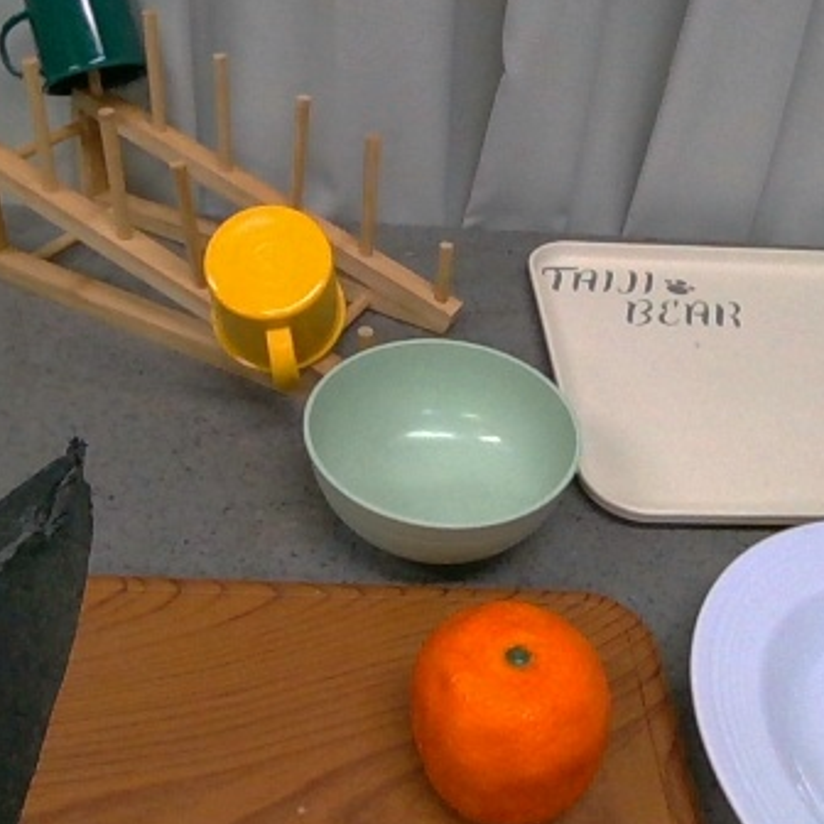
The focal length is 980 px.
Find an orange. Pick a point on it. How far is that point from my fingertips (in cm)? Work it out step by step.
Where the fingertips would meet: at (500, 491), depth ≈ 10.2 cm
Orange: at (508, 678), depth ≈ 34.2 cm
Ahead = object depth - fingertip depth = 34.2 - 10.2 = 24.0 cm
Right of the fingertips ≈ 2.7 cm
Down from the fingertips ≈ 10.9 cm
Total distance = √(ahead² + right² + down²) = √(24.0² + 2.7² + 10.9²) = 26.5 cm
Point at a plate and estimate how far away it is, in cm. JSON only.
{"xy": [820, 692], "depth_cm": 42.6}
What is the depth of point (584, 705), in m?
0.34
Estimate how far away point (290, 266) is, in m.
0.51
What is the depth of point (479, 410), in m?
0.54
